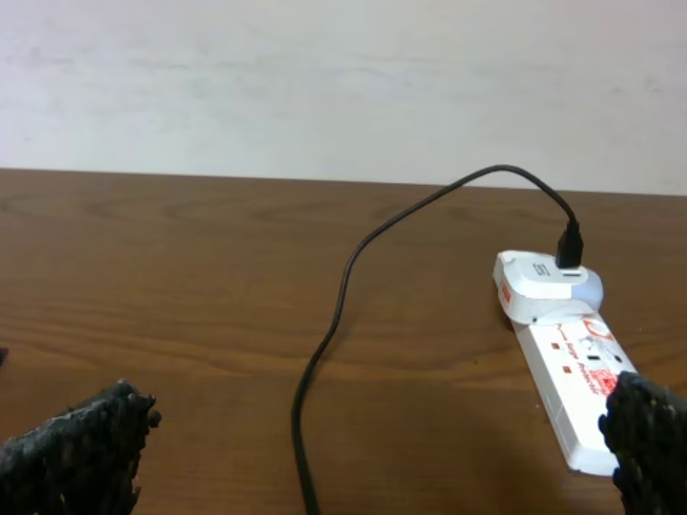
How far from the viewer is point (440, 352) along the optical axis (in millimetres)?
345

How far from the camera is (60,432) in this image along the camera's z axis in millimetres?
76

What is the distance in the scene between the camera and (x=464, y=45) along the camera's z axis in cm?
52.7

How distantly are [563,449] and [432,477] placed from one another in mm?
81

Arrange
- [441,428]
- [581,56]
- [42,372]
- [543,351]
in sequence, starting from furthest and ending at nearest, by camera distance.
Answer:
[581,56] → [42,372] → [543,351] → [441,428]

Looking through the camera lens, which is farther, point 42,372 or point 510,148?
point 510,148

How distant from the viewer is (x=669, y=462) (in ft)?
0.23

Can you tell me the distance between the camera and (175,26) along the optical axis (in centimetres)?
53.9

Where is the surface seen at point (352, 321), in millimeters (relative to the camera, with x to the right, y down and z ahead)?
(8, 52, 377)

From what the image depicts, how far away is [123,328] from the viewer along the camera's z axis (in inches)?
14.65

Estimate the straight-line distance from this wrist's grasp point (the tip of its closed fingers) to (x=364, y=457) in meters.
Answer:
0.20

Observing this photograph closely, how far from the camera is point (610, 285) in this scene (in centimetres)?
41.9

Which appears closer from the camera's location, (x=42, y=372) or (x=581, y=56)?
(x=42, y=372)

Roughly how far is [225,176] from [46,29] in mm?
258

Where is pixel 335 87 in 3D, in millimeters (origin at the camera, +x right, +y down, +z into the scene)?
(-9, -206, 563)

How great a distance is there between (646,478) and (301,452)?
0.746 ft

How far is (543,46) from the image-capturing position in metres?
0.52

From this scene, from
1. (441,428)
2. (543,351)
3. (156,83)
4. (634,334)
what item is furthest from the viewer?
(156,83)

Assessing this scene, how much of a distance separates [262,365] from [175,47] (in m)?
0.41

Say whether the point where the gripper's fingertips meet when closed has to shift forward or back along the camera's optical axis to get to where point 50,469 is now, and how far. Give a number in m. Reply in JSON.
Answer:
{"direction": "back", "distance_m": 0.023}

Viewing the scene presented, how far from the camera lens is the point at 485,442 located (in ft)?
0.91

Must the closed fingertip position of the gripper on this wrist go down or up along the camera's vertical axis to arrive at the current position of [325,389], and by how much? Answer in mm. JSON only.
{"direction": "down", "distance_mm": 55}

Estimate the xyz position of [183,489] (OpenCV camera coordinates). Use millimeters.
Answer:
(-87, 127, 257)

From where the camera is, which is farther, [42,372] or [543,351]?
[42,372]

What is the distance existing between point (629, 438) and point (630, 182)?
2.070ft

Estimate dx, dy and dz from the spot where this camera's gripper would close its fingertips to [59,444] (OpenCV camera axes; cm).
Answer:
(-4.9, -0.5, -2.0)

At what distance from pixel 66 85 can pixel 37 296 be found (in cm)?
31.1
